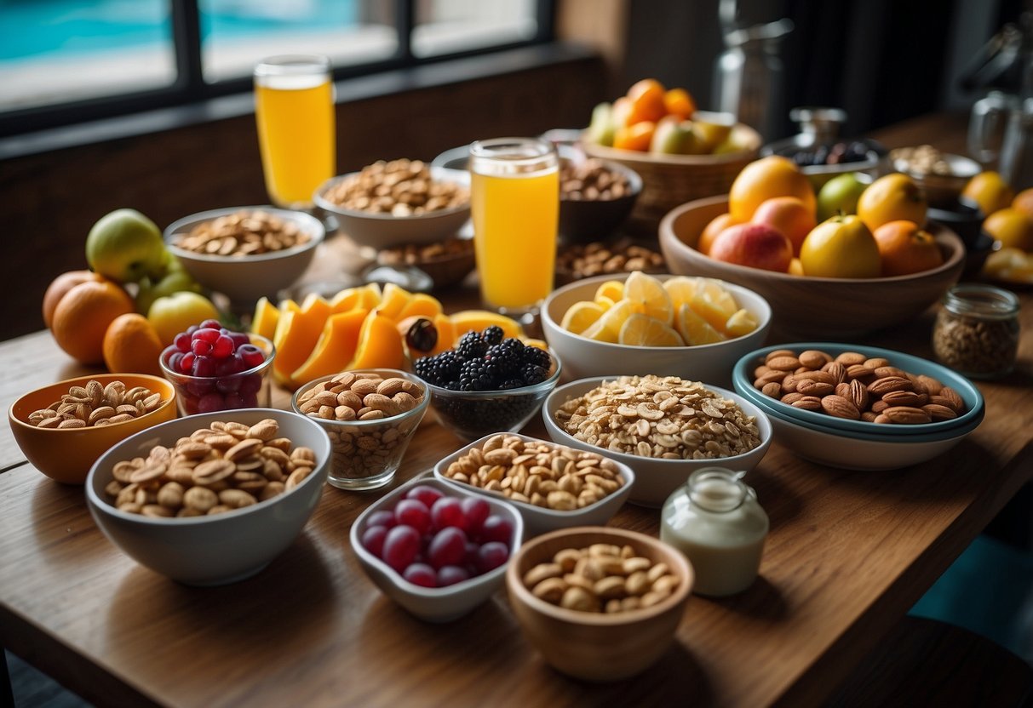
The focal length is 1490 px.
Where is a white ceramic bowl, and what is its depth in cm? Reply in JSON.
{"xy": [220, 532], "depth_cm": 86.7}
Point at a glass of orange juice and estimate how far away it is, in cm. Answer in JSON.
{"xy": [515, 222], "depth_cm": 126.2}
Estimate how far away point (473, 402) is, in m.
1.027
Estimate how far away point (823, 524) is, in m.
0.977
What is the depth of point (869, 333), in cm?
125.4
